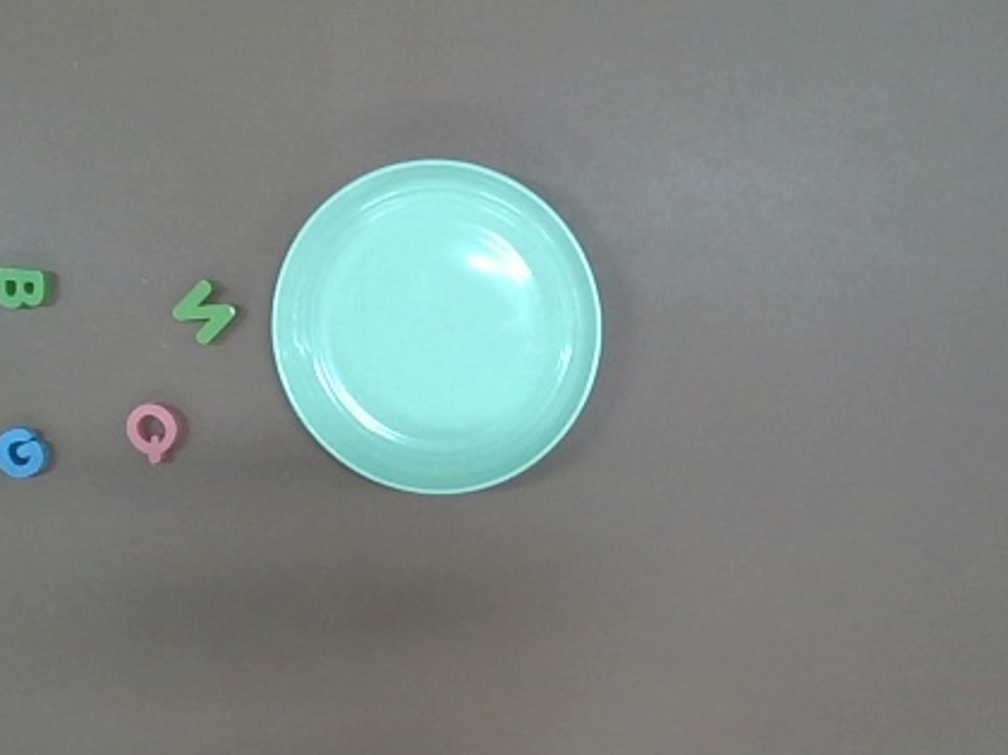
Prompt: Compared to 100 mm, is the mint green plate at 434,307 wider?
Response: yes

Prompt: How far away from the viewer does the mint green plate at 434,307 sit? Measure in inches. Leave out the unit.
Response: 22.6

